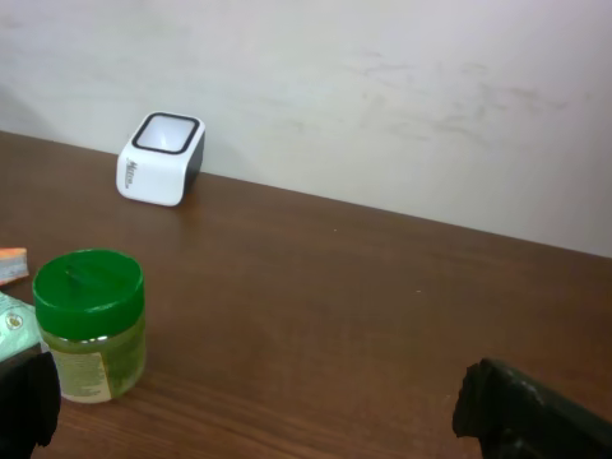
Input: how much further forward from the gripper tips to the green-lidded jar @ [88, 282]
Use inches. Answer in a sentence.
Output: The approach depth from the fingertips to the green-lidded jar @ [88, 282] is about 5.8 inches.
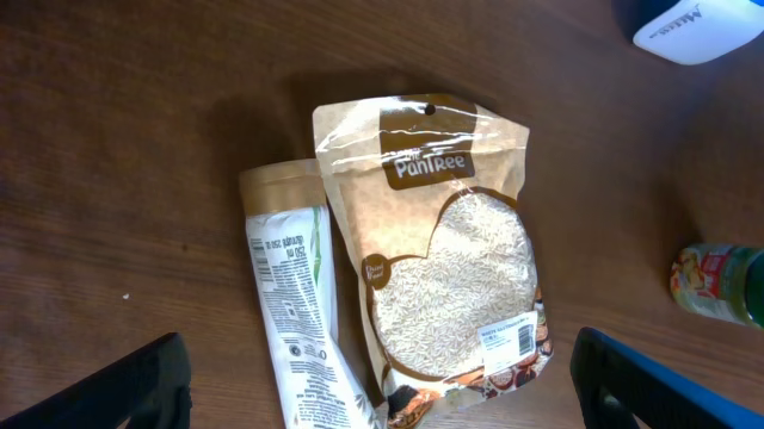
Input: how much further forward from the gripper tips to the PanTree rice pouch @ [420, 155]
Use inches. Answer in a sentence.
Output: The approach depth from the fingertips to the PanTree rice pouch @ [420, 155] is about 7.6 inches.
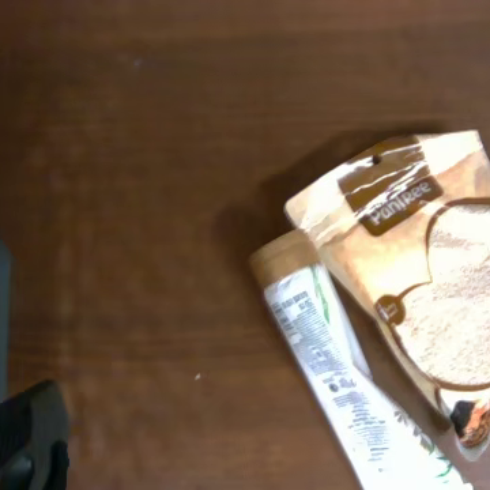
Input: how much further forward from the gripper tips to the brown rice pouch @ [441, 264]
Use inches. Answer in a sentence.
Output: The approach depth from the fingertips to the brown rice pouch @ [441, 264] is about 8.8 inches.
